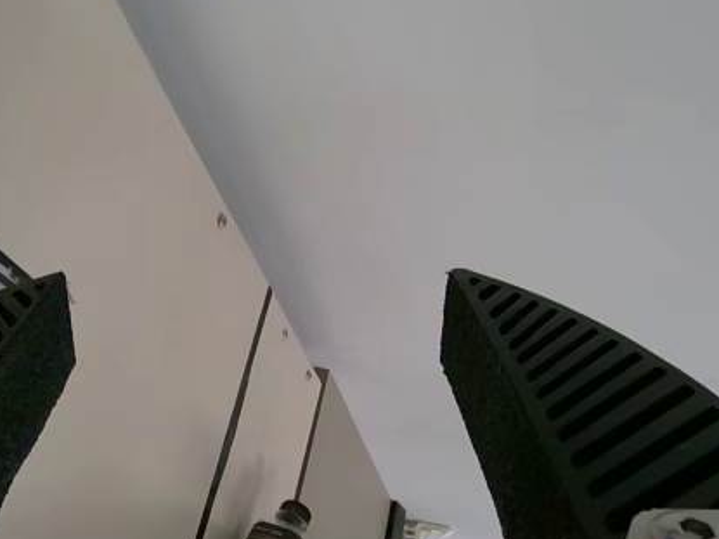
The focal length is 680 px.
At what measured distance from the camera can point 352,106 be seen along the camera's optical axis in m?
0.584

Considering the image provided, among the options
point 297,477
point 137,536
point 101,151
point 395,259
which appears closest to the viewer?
point 101,151

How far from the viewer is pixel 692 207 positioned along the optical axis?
1.986 ft

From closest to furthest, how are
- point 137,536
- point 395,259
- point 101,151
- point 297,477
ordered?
1. point 101,151
2. point 137,536
3. point 395,259
4. point 297,477

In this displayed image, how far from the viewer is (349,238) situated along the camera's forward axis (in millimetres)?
755

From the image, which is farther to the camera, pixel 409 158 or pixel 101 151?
pixel 409 158

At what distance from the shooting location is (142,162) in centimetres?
51.2

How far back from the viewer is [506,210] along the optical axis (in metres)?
0.656

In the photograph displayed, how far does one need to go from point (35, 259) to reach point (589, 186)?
455 mm

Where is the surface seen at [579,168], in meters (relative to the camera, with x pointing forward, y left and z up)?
(0.594, -0.185, 0.085)

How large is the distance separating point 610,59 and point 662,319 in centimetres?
33.9

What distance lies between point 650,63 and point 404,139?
0.658 ft

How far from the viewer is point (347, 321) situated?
91.7cm

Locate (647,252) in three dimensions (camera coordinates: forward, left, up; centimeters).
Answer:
(65.9, -26.7, 1.6)

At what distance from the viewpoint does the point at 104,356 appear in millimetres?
488

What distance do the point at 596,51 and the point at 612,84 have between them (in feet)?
0.108

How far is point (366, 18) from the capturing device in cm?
50.2

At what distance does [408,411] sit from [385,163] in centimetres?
59.6

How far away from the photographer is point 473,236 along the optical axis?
0.698 meters

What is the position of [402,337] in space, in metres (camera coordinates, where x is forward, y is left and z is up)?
(0.909, -0.056, -0.090)

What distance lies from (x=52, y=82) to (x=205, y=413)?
0.362 m

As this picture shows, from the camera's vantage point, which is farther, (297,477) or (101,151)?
(297,477)

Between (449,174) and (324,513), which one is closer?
(449,174)
